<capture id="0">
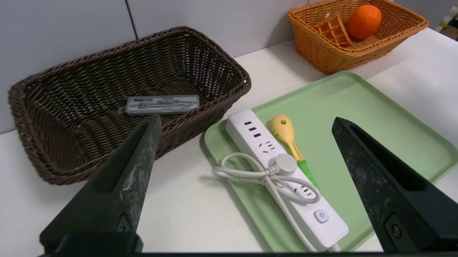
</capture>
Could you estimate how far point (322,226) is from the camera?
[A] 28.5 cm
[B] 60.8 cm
A
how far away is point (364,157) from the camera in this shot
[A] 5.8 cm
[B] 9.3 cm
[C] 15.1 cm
B
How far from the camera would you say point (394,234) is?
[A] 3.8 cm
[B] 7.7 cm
B
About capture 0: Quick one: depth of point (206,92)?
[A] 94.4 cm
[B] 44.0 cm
B
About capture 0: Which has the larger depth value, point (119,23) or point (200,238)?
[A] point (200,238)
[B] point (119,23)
B
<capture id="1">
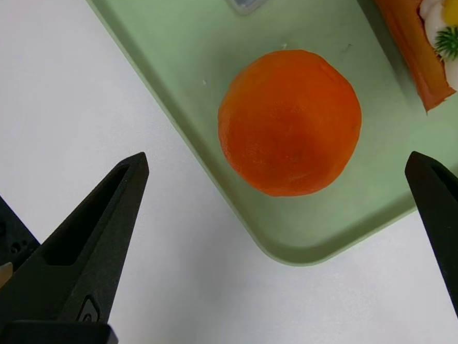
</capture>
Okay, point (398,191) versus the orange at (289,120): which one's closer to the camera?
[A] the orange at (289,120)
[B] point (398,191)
A
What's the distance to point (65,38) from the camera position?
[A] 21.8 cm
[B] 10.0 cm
A
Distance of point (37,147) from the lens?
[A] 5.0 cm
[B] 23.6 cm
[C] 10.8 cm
B
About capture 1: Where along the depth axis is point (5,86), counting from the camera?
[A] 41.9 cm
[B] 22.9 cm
B
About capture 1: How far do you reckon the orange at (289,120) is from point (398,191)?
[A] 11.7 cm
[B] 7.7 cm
A
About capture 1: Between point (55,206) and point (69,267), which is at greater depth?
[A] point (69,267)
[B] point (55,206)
B
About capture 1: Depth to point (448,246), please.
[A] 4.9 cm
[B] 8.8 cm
B
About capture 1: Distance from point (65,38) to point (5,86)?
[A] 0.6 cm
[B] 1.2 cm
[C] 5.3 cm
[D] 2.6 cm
C
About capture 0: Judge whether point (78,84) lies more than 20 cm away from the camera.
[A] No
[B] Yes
B
